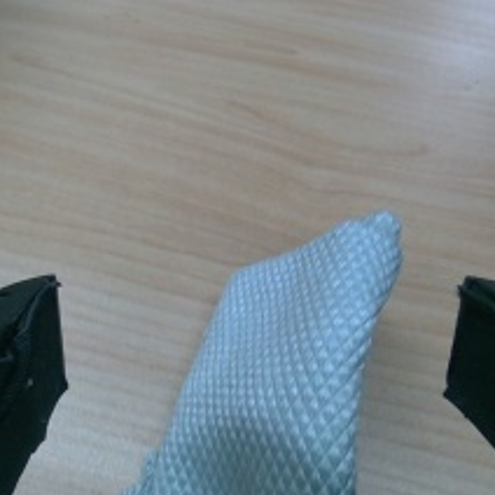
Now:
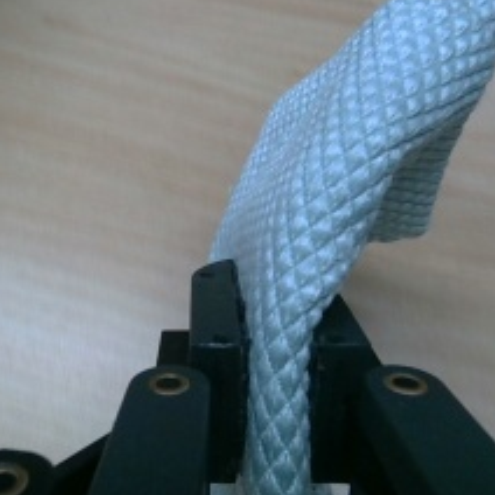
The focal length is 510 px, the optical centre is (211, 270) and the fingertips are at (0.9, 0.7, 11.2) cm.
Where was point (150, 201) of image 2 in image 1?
[111, 202]
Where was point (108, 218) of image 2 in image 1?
[75, 215]
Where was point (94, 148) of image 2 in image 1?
[61, 160]
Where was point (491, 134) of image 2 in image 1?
[391, 150]
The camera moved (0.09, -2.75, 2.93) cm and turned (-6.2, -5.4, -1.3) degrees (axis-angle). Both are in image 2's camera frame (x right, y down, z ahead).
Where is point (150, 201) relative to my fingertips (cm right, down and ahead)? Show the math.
Match in image 1: (111, 202)
Lens distortion: small
Corrected for the turn = (111, 202) rotated by (6.2, 5.4, 1.3) degrees = (161, 144)
Parallax in y = 144 − 201 = -57 px
Pixels from centre = 144 − 270 = -126 px
Depth = (focal length × move down − pixels from centre × move ahead) ÷ parallax = (510 × (-2.75) − (-126) × 2.93) ÷ (-57) = (-1402.5 − (-369.18)) ÷ (-57) = -1033.32 ÷ (-57) = 18.1 cm
Right of the camera = (x − centre x) × depth ÷ focal length = (150 − 211) × 18.1 ÷ 510 = -2.2 cm
Down from the camera = (y − centre y) × depth ÷ focal length = (201 − 270) × 18.1 ÷ 510 = -2.4 cm
Offset = (right, down, depth) − fingertips = (-2.2, -2.4, 18.1) − (0.9, 0.7, 11.2) = (-3.1, -3.1, 6.9) cm
Between the fingers? no
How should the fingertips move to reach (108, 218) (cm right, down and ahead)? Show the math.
Match in image 1: (75, 215)
Lens distortion: small
Corrected for the turn = (75, 215) rotated by (6.2, 5.4, 1.3) degrees = (125, 157)
Parallax in y = 157 − 218 = -61 px
Pixels from centre = 157 − 270 = -113 px
Depth = (focal length × move down − pixels from centre × move ahead) ÷ parallax = (510 × (-2.75) − (-113) × 2.93) ÷ (-61) = (-1402.5 − (-331.09)) ÷ (-61) = -1071.41 ÷ (-61) = 17.6 cm
Right of the camera = (x − centre x) × depth ÷ focal length = (108 − 211) × 17.6 ÷ 510 = -3.6 cm
Down from the camera = (y − centre y) × depth ÷ focal length = (218 − 270) × 17.6 ÷ 510 = -1.8 cm
Offset = (right, down, depth) − fingertips = (-3.6, -1.8, 17.6) − (0.9, 0.7, 11.2) = (-4.5, -2.5, 6.4) cm
Between the fingers? no
